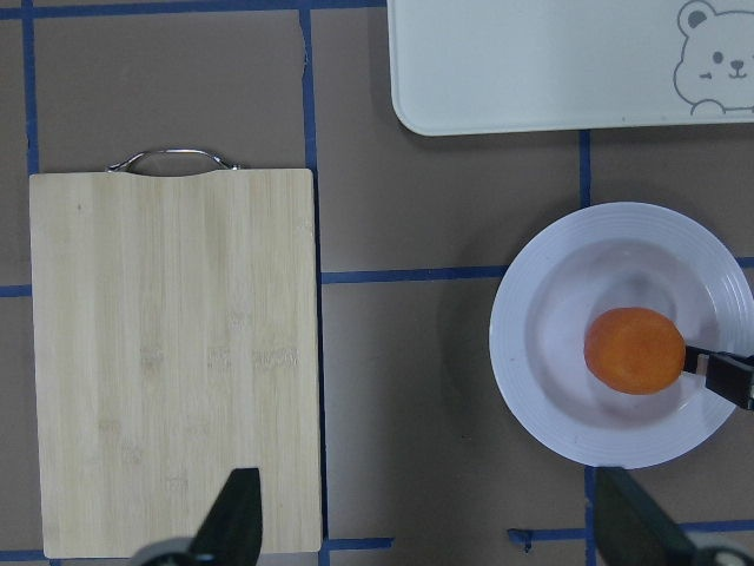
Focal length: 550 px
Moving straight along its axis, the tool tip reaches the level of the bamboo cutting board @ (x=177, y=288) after 315 millimetres.
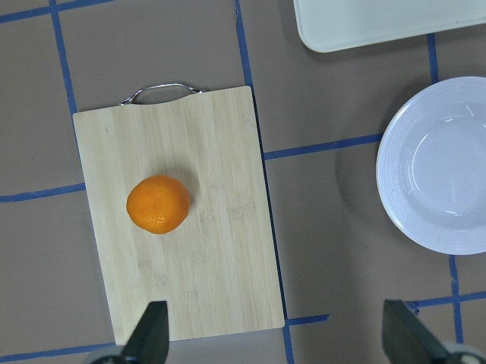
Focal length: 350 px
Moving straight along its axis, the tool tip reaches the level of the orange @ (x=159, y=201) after 253 millimetres.
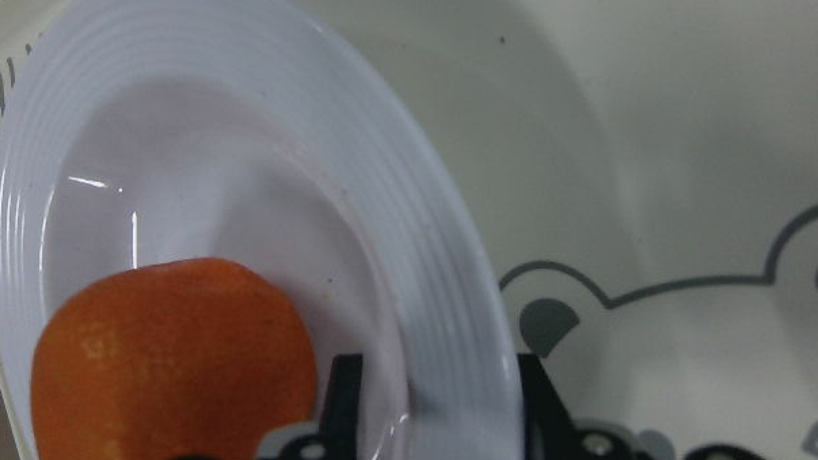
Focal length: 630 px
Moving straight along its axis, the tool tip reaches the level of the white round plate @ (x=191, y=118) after 37 millimetres.
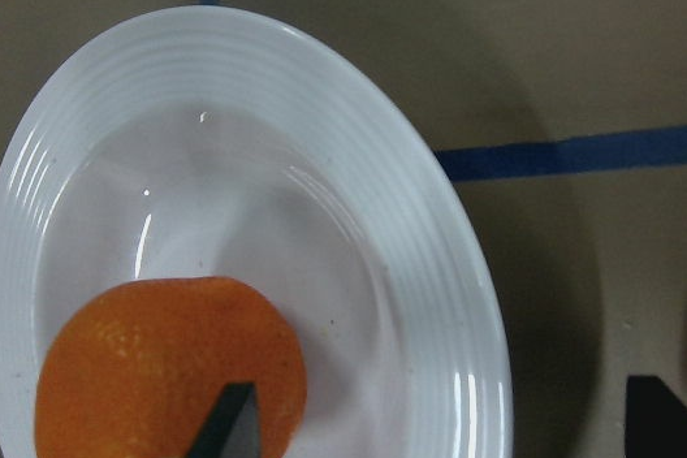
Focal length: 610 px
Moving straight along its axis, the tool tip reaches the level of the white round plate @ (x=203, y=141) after 52 millimetres.
